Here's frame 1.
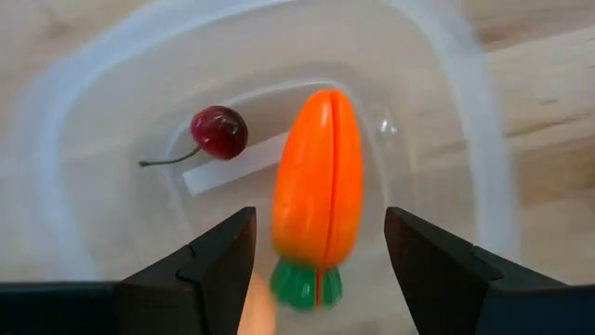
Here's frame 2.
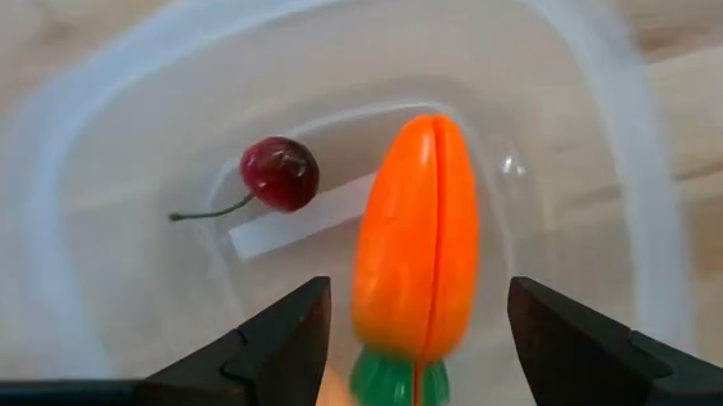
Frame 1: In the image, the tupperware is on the left.
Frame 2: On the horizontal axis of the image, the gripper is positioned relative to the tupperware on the right.
